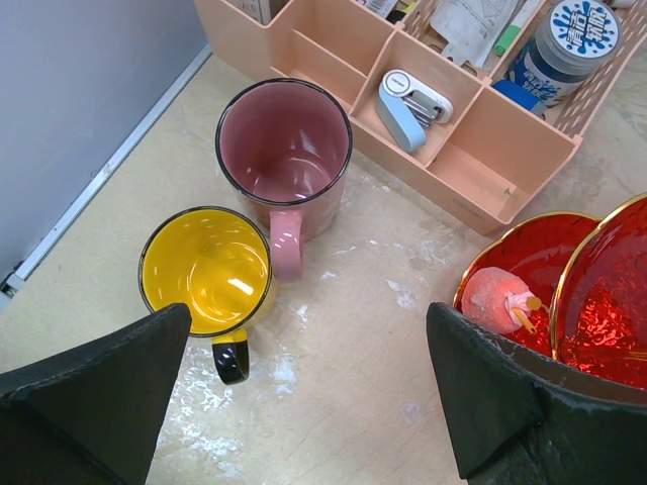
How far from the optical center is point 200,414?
322 millimetres

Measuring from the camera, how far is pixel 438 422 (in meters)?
0.328

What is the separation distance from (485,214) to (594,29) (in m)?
0.183

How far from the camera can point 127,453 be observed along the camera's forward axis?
0.101 metres

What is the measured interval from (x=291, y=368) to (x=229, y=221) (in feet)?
0.445

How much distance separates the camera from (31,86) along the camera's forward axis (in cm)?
30.5

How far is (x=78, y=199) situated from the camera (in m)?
0.376

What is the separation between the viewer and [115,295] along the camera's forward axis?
33.9 cm

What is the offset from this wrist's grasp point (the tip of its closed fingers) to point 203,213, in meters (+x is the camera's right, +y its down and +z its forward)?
(-0.078, -0.047, 0.124)

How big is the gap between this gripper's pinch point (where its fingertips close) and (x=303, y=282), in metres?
0.200

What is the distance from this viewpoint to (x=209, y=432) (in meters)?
0.319

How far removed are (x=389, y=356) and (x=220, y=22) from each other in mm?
316

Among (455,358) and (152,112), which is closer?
(455,358)

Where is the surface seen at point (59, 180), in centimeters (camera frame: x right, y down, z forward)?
(-25.6, -6.2, 36.9)

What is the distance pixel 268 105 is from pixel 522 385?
0.797 ft

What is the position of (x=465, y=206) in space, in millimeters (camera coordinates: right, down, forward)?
(118, -34, 338)

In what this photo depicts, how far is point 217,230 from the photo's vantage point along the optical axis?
1.005ft

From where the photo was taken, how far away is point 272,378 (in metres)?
0.330

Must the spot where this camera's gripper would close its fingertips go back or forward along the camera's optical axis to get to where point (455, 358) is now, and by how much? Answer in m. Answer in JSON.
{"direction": "back", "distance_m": 0.033}

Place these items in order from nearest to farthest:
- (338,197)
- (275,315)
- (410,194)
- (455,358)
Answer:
(455,358) → (338,197) → (275,315) → (410,194)

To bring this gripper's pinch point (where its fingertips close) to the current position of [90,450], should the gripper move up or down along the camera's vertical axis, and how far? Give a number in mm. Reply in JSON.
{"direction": "down", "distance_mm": 20}

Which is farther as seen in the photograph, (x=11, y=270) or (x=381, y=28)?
(x=11, y=270)

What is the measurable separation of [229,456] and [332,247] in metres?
0.193

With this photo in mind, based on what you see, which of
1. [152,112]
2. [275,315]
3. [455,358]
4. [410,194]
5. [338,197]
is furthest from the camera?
[152,112]

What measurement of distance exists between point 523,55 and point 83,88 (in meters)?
0.405

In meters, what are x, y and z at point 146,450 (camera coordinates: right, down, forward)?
(-0.052, 0.059, 0.112)
